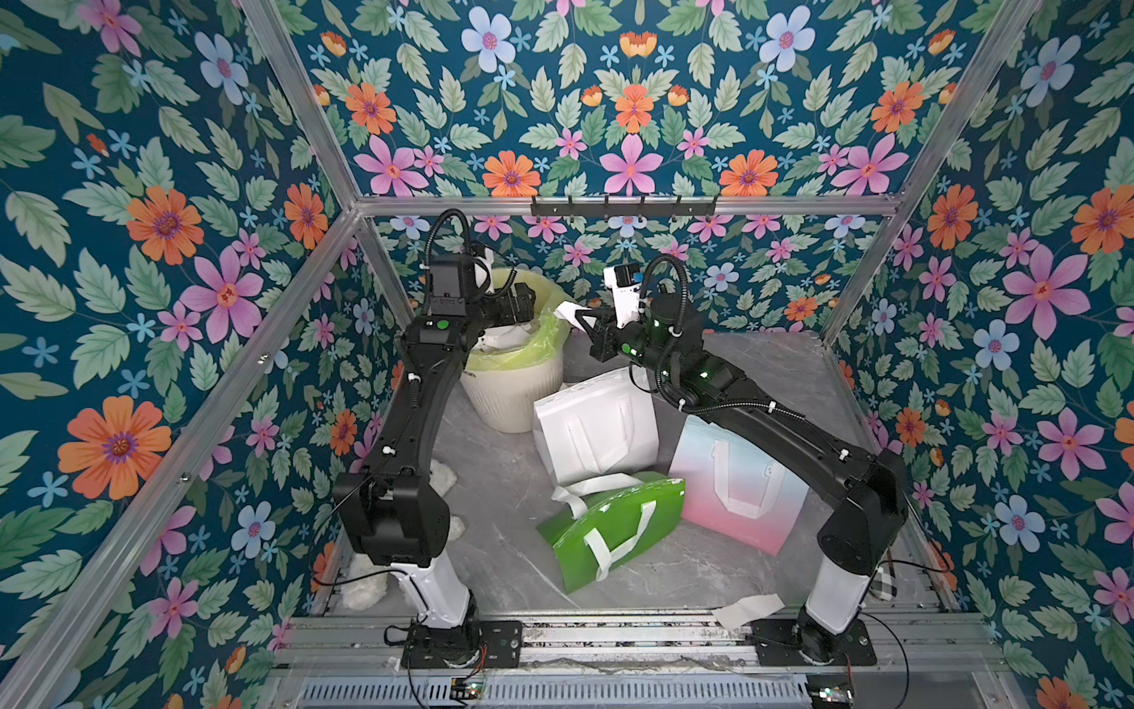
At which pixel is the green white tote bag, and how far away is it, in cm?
(605, 523), 68.3 cm
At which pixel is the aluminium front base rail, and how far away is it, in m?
(570, 649), 0.764 m
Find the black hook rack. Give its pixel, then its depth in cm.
(537, 210), 93.5 cm
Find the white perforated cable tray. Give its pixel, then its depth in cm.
(495, 690), 71.4 cm
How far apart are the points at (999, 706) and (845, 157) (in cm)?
101.3
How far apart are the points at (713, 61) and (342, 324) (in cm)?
89.9
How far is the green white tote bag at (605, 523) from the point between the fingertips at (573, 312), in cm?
34.5
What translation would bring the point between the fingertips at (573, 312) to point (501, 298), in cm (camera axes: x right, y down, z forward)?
-12.2, -2.4, 0.2
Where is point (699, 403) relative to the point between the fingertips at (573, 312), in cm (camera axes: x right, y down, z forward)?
17.6, 14.3, -14.6
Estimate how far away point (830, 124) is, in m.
0.836
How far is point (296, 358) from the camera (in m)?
0.804
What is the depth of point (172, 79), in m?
0.575
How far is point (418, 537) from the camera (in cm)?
47.3
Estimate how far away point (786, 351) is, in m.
1.203
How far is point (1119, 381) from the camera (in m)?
0.574
